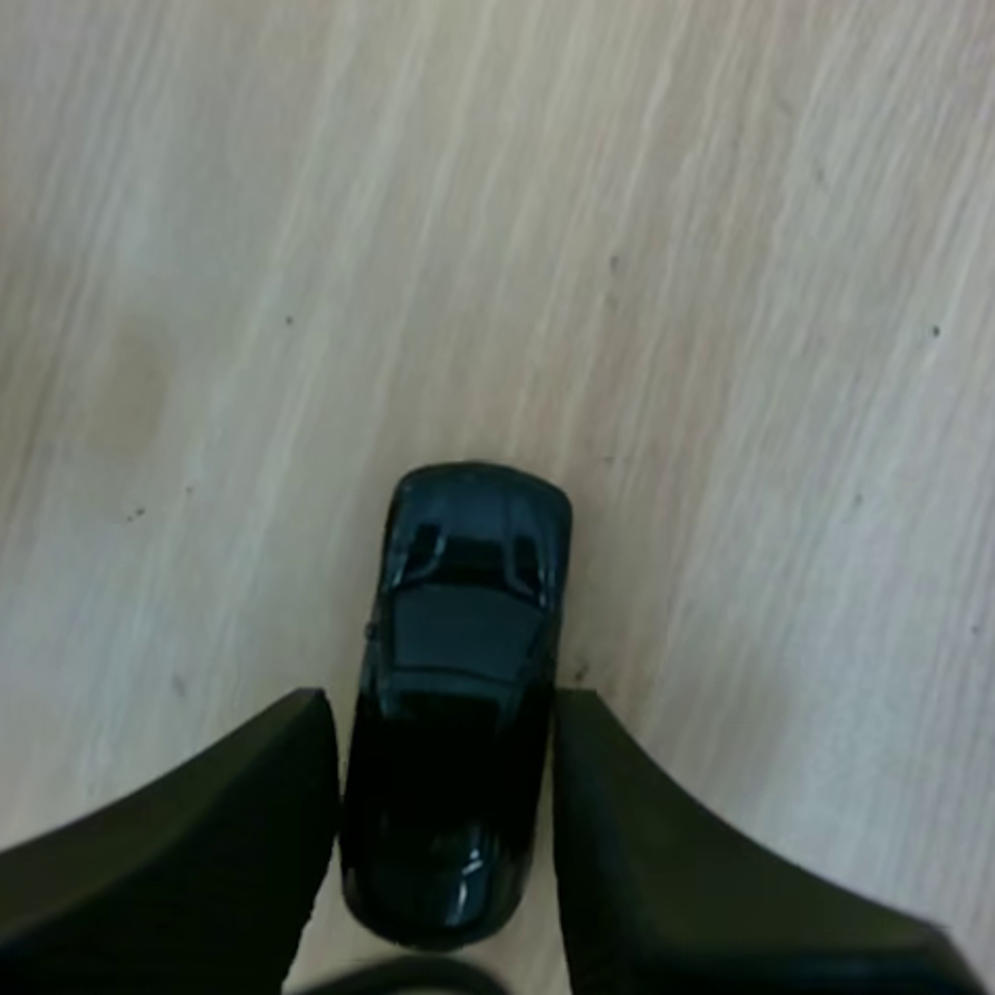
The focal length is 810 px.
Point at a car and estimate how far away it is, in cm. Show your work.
Position in the image: (453, 712)
Opposite edges: (419, 947), (488, 464)
Size in the image = sqrt((488 - 419)^2 + (947 - 464)^2) = 488 px
Actual size ≈ 6.5 cm
Depth = focal length * actual size / size in the image = 810 * 6.5 / 488 = 10.8 cm
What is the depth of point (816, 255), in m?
0.13
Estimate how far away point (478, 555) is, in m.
0.11
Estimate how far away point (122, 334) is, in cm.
13.1
